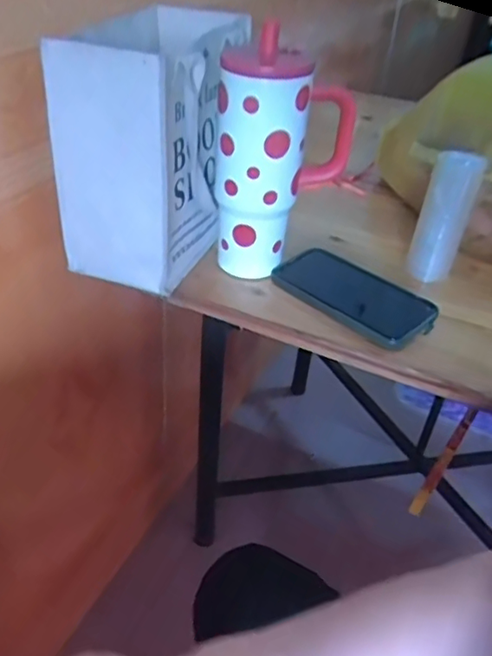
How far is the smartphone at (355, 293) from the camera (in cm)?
59.0
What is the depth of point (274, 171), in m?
0.539
